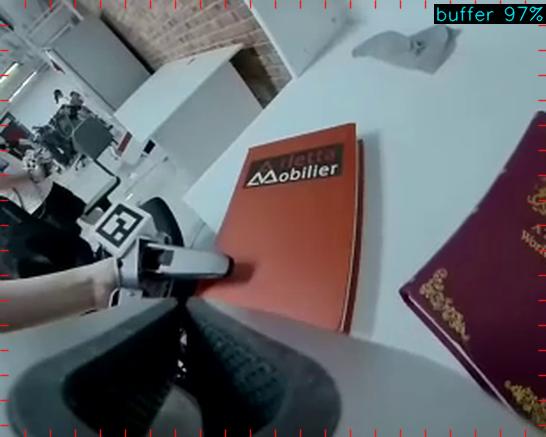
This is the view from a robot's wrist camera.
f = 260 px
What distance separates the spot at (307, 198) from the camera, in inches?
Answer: 12.6
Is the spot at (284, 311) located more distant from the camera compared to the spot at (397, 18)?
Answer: no
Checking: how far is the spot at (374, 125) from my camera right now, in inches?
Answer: 14.7
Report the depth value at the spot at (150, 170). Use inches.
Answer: 92.5
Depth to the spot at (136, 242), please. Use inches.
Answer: 11.3
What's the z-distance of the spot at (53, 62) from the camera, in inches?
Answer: 61.5
